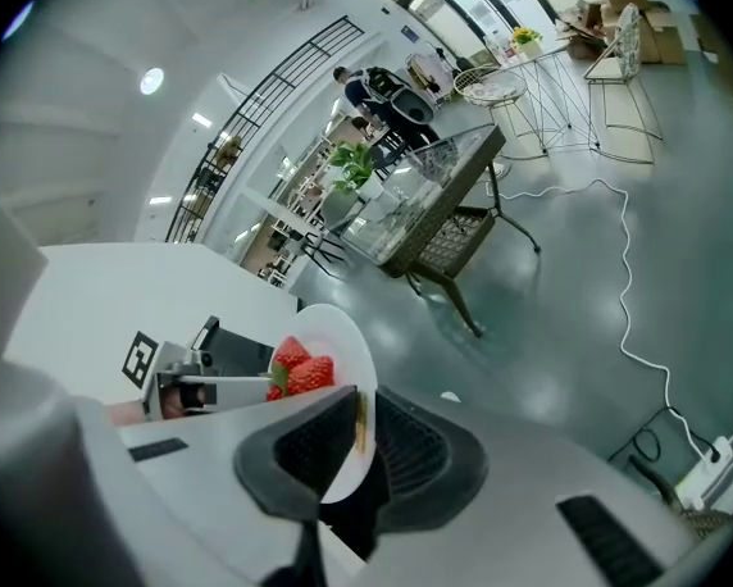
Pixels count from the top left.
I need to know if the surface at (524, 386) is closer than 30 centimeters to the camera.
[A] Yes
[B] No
B
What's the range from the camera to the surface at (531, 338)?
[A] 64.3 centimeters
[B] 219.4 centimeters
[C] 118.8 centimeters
A
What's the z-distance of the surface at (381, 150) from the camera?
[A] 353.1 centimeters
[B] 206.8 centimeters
B
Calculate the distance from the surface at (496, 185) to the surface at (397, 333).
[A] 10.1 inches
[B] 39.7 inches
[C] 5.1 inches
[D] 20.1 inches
B
